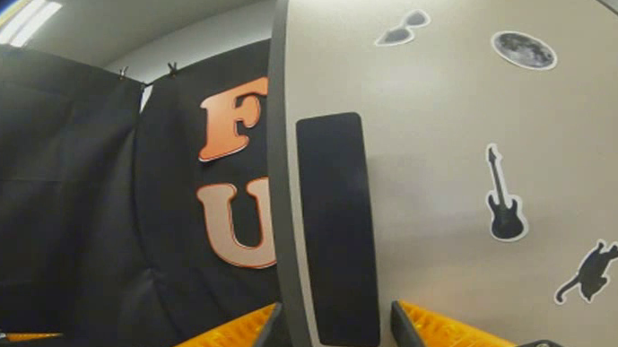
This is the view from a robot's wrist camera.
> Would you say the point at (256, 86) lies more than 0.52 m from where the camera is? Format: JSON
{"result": true}
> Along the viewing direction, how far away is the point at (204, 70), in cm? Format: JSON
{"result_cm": 112.2}
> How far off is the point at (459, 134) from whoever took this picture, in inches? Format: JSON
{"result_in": 5.9}
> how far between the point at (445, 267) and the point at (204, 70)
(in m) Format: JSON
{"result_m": 1.263}
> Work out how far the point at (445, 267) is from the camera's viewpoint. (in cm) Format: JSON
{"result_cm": 13.4}
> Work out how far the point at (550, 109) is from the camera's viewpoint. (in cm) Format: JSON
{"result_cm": 13.8}
